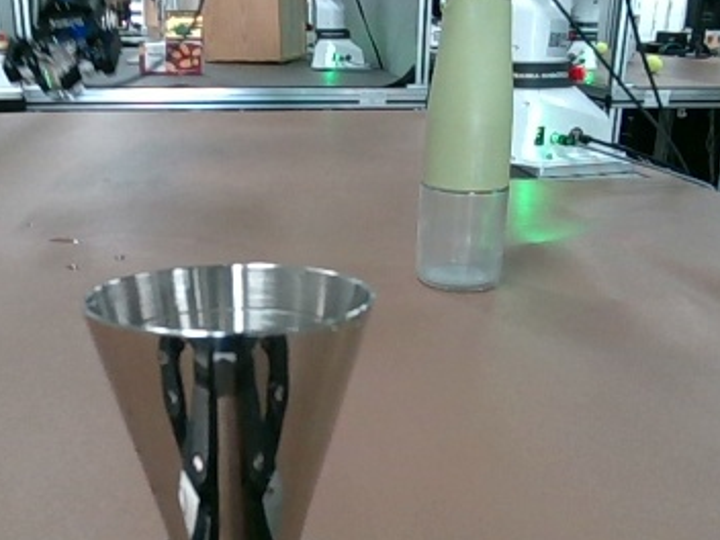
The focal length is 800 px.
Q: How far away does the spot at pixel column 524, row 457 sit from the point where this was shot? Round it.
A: Approximately 42 cm
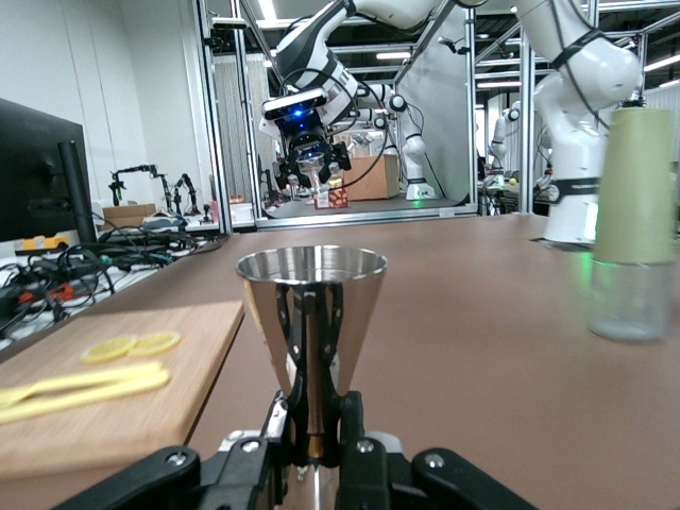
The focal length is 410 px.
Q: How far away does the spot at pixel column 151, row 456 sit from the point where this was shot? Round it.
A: Approximately 11 cm
